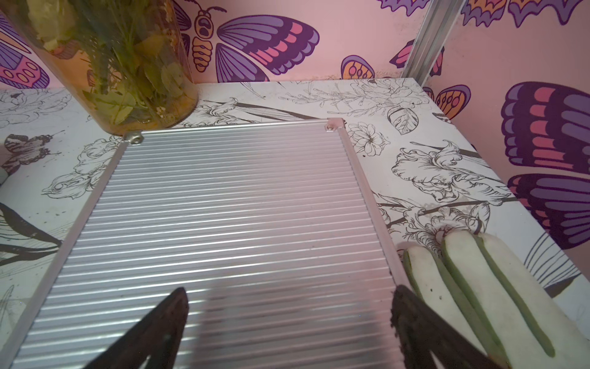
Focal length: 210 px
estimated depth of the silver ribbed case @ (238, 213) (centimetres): 14
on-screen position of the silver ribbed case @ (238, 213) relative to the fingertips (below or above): above
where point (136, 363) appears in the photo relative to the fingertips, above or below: below
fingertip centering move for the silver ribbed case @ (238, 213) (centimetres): 4 left; 0 up
